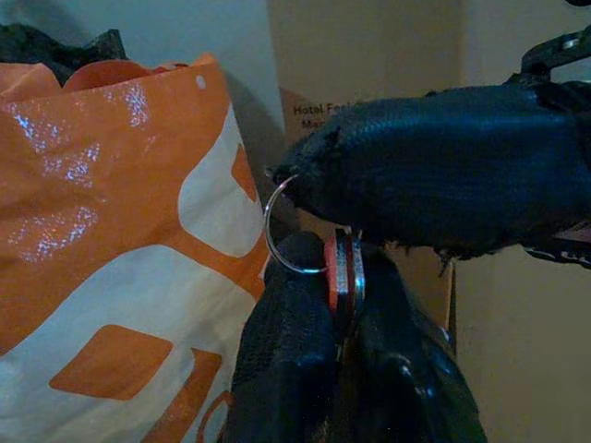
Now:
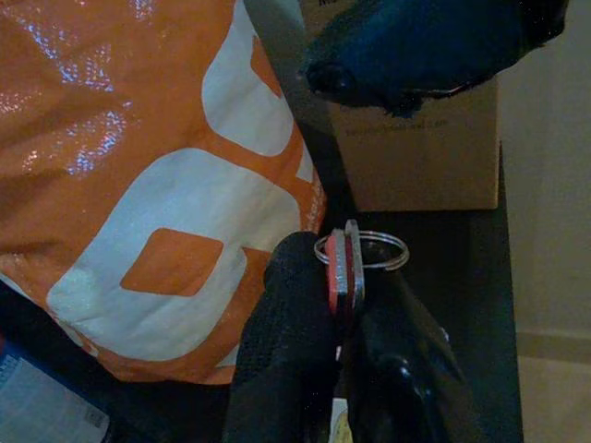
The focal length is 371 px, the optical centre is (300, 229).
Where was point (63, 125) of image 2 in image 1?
[32, 213]
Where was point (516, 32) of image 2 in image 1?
moved
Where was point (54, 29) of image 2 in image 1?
[48, 127]
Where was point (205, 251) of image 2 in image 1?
[151, 352]
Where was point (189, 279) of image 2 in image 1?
[128, 381]
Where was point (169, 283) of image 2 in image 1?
[105, 385]
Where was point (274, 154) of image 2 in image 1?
[240, 255]
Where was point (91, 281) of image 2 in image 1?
[17, 377]
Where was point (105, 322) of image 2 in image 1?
[20, 425]
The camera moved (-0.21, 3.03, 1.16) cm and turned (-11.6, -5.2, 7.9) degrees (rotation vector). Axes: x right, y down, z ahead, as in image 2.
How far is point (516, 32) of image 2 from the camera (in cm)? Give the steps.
Match in image 1: it moved, so can't triangulate
Estimated depth ~ 8.9 cm
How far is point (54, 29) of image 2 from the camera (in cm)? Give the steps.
Match in image 1: (48, 127)
Lens distortion: too large to triangulate
Estimated depth ~ 22.0 cm
